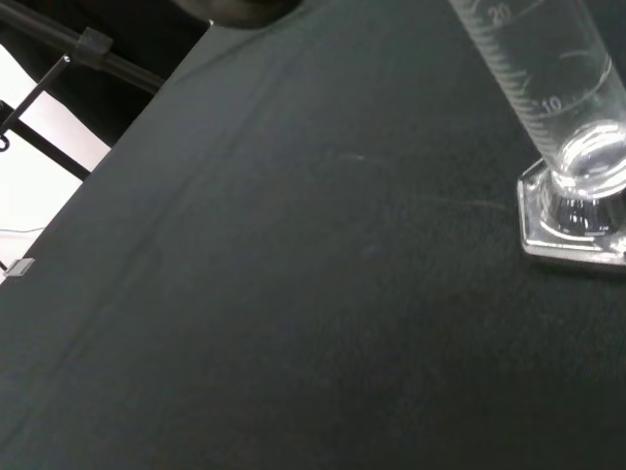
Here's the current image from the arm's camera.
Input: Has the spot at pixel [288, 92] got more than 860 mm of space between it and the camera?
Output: No.
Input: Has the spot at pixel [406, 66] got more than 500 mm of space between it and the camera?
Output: No.
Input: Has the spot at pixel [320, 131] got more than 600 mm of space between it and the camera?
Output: No.
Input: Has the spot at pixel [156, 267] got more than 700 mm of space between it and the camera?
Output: No.
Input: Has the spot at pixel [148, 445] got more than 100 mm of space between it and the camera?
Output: Yes.
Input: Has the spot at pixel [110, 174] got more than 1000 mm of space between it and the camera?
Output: No.
